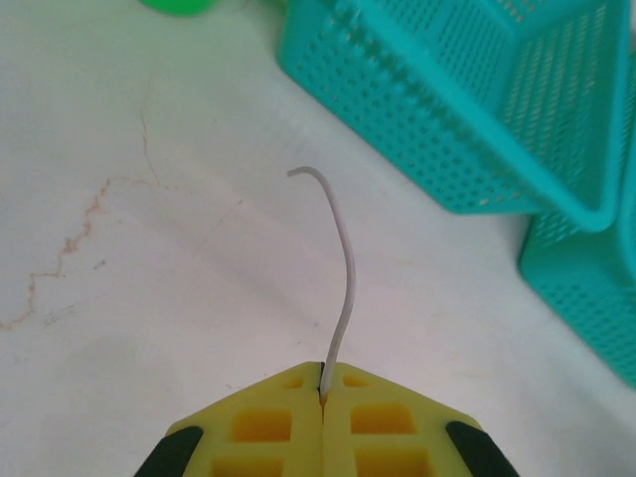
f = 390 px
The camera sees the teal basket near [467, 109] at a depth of 20 centimeters.
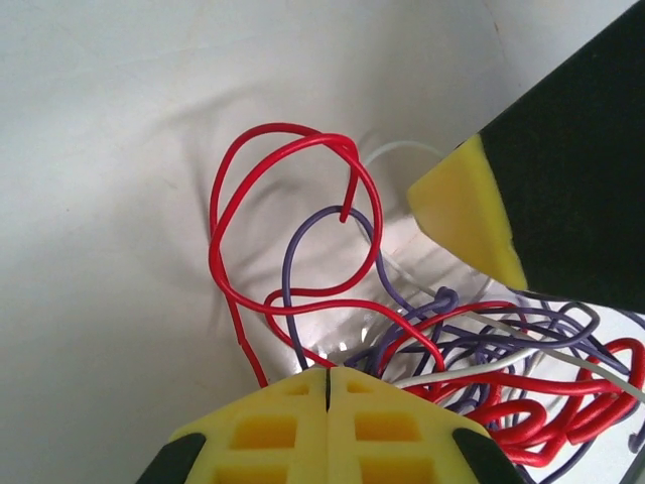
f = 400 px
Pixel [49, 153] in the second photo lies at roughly 9 centimeters from the camera.
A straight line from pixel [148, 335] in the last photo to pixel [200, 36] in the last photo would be 8 centimeters long.
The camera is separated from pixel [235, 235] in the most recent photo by 10 centimeters.
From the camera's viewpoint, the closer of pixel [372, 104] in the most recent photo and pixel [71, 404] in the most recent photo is pixel [71, 404] in the most recent photo.
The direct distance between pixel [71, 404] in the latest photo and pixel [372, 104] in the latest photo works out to 11 centimeters.
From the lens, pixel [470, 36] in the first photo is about 40 centimeters away.
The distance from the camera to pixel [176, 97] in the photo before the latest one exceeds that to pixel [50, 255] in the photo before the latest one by 5 centimeters.
